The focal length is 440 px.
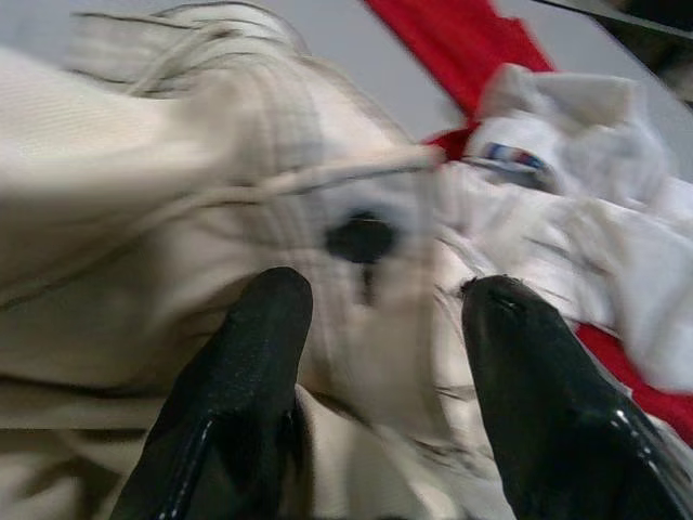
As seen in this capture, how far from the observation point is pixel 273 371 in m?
0.068

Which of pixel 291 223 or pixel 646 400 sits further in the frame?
pixel 646 400

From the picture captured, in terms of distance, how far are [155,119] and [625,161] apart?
286 millimetres

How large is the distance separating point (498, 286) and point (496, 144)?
228mm

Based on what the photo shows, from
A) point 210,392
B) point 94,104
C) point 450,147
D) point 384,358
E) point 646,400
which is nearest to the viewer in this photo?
point 210,392

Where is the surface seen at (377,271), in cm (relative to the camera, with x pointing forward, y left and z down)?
(11.1, -0.7, 0.2)

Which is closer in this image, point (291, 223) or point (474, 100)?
point (291, 223)

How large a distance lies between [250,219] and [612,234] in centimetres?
23.6

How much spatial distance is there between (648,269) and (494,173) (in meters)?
0.106

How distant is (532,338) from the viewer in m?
0.072

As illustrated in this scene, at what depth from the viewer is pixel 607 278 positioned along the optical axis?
25.7 centimetres

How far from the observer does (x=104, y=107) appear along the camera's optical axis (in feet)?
0.287

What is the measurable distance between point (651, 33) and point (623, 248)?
945mm

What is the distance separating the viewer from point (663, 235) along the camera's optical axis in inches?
9.88

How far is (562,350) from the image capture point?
0.227 feet

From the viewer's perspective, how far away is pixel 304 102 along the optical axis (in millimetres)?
99

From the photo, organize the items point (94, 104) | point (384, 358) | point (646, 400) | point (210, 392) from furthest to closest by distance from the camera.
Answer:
point (646, 400), point (384, 358), point (94, 104), point (210, 392)

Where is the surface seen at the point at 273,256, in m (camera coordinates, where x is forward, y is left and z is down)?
(0.105, 0.018, -0.002)

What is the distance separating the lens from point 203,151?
0.303ft

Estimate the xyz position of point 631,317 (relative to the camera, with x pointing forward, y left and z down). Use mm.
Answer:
(252, -163, 31)

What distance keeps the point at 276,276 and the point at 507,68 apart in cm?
30.7

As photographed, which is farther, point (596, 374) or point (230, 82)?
point (230, 82)

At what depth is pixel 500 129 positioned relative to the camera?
30.1 cm
